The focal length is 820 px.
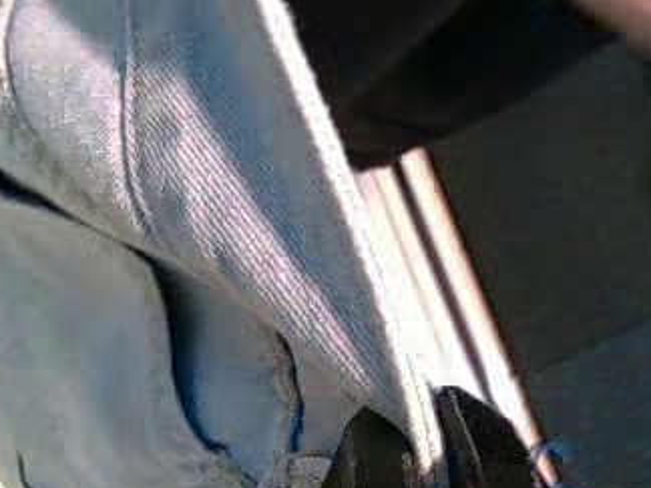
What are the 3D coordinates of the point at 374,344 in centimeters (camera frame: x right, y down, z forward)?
(0.5, 1.1, 8.8)

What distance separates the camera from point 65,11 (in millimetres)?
137

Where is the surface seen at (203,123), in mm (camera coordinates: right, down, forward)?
(-15, -15, 104)

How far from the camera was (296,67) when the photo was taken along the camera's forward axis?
0.089m

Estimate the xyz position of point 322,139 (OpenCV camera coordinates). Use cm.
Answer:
(0.0, -1.1, 8.8)

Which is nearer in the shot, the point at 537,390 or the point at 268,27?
the point at 268,27

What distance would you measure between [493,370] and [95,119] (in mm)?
887

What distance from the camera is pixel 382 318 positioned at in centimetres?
8.6

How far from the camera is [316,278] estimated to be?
91 mm

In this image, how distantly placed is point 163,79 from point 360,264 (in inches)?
1.76

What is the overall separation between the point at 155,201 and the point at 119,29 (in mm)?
32

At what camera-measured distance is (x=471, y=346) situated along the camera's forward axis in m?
0.959

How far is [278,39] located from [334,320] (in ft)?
0.103

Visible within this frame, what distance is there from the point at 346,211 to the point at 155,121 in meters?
0.039

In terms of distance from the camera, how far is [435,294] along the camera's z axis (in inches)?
37.82

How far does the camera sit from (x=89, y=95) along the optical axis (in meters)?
0.130

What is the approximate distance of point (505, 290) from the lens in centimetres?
100.3

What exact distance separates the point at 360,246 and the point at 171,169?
1.32 inches

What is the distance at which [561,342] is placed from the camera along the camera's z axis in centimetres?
100.8
